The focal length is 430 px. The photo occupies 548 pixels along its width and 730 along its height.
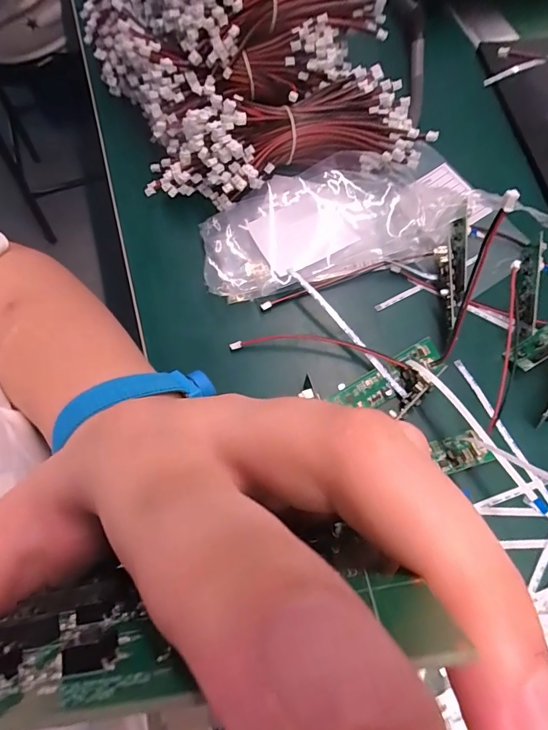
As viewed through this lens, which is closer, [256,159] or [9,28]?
[256,159]

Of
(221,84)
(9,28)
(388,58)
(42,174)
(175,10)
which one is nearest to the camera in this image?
(175,10)

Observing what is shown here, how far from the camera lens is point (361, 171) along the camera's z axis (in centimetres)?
32.2

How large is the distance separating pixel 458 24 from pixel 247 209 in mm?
279

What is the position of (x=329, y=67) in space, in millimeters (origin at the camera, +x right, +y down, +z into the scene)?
(41, -219, 316)

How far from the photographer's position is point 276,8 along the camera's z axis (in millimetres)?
310

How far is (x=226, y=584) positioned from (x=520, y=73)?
0.434 metres

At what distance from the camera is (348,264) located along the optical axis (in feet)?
0.992

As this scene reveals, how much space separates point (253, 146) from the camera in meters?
0.302

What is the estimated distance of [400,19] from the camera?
357 millimetres

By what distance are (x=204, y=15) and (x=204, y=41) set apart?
1.6 cm

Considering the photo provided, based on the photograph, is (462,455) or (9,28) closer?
(462,455)

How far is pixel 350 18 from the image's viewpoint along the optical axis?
316 mm

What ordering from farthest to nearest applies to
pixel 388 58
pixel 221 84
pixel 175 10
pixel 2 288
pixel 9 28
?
pixel 9 28 > pixel 388 58 > pixel 221 84 > pixel 175 10 > pixel 2 288

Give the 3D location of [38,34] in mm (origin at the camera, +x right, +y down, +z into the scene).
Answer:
(-418, -587, 764)

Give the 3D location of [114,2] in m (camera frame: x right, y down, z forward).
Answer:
(-0.123, -0.279, 0.330)

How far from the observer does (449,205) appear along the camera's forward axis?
0.299 metres

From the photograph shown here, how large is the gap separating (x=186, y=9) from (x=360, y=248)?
19.4cm

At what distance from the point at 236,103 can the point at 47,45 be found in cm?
73.0

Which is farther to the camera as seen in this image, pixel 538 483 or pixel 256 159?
pixel 256 159

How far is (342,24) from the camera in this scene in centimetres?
31.8

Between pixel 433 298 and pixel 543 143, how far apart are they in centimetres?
16.5

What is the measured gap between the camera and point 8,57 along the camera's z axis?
0.785 m
